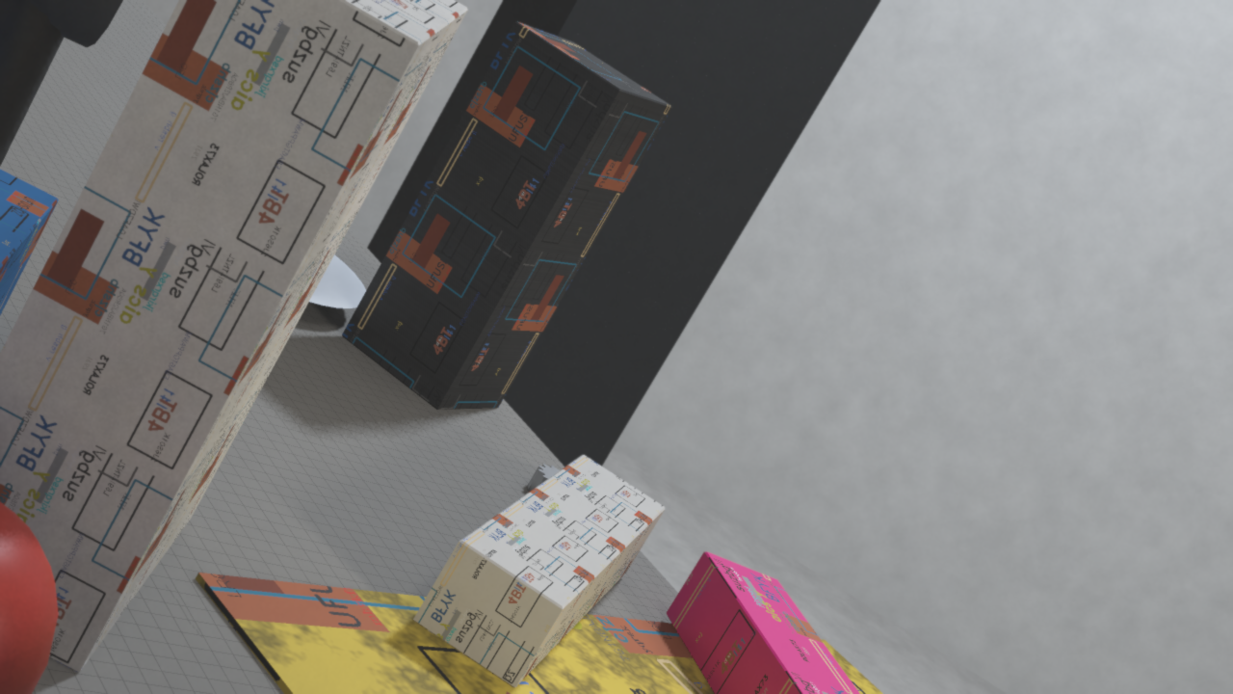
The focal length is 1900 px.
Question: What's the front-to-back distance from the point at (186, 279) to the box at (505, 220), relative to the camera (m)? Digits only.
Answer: 0.436

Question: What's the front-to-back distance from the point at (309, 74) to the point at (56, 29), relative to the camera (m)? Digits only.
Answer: 0.239

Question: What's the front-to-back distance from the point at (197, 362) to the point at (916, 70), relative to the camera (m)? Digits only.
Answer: 2.707

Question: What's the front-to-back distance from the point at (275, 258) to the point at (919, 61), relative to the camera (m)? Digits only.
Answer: 2.712

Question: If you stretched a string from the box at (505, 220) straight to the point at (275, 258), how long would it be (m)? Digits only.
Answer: 0.442

